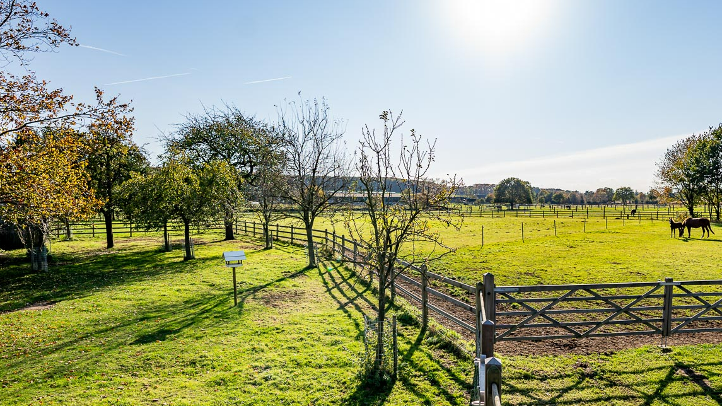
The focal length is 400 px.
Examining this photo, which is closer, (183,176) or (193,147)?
(183,176)

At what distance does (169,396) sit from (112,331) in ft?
14.7

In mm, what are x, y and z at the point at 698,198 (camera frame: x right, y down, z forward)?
(36962, -427, 40316)

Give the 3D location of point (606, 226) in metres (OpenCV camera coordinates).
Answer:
(21.93, 2.05, 33.71)

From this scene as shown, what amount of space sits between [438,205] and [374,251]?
4.82 feet

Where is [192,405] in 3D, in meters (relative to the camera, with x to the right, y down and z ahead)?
(-2.59, 3.14, 6.61)

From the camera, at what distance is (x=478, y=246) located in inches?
918

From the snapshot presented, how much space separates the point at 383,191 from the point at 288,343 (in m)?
4.23

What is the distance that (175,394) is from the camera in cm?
698

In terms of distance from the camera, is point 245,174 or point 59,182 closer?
point 59,182

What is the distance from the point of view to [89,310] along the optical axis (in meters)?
12.2

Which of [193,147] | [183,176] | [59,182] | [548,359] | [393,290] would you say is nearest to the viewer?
[548,359]

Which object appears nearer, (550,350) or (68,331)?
(550,350)

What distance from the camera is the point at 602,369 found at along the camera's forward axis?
6.83 metres

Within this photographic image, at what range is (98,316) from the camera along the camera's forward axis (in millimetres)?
11560

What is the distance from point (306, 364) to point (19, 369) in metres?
5.45

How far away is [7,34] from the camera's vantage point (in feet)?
32.0

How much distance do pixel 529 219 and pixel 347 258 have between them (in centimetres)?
3491

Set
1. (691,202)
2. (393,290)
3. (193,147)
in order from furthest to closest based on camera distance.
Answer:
(691,202) > (193,147) > (393,290)

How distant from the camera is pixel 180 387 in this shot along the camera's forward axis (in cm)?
723

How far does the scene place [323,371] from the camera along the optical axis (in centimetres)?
764

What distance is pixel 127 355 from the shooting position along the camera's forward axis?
8752 mm

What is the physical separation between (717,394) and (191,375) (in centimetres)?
872
